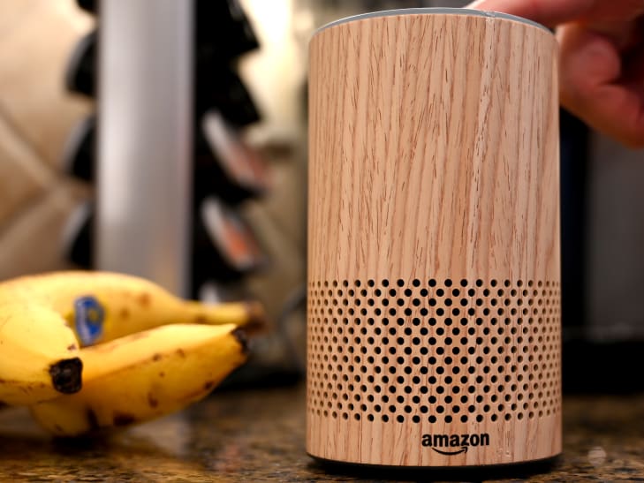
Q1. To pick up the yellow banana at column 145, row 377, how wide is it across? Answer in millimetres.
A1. 35 mm

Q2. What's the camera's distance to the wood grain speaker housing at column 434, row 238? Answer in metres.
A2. 0.447 m

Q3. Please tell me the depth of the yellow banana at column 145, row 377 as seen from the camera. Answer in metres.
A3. 0.514 m

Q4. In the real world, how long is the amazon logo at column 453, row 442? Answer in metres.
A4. 0.024 m

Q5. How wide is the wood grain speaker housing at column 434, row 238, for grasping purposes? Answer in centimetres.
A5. 8.8 cm

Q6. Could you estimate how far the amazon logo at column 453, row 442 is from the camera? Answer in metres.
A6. 0.447 m

